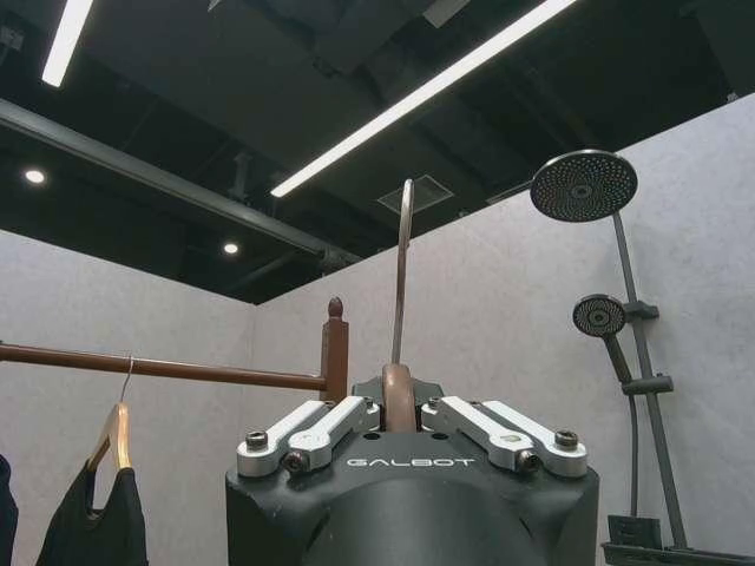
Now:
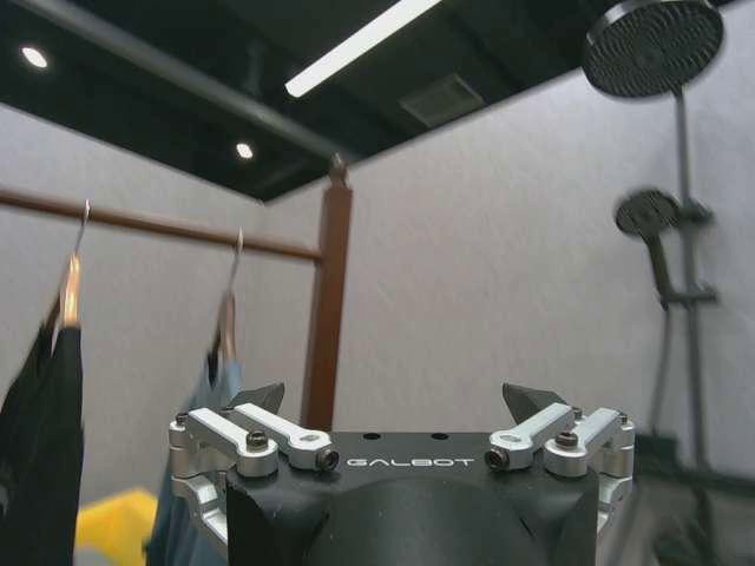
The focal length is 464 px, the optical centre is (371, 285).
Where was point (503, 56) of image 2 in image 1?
[467, 156]
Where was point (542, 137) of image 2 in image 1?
[505, 243]
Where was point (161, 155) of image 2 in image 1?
[149, 256]
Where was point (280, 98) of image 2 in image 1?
[262, 194]
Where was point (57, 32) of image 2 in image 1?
[57, 152]
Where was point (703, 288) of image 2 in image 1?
[657, 375]
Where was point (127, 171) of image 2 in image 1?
[126, 283]
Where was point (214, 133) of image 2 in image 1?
[201, 235]
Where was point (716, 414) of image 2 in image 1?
[687, 494]
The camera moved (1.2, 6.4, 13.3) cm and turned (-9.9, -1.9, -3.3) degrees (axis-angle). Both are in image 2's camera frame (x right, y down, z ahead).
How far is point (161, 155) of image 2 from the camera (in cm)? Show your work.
In image 1: (149, 256)
Lens distortion: small
Corrected for the turn = (149, 256) rotated by (9.9, 1.9, 3.3) degrees = (166, 162)
Parallax in y = 162 - 155 = 7 px, too small to triangulate
Depth ≈ 541.2 cm
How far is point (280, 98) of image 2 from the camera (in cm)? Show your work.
In image 1: (262, 194)
Lens distortion: small
Corrected for the turn = (262, 194) rotated by (9.9, 1.9, 3.3) degrees = (281, 102)
Parallax in y = 102 - 98 = 4 px, too small to triangulate
Depth ≈ 486.5 cm
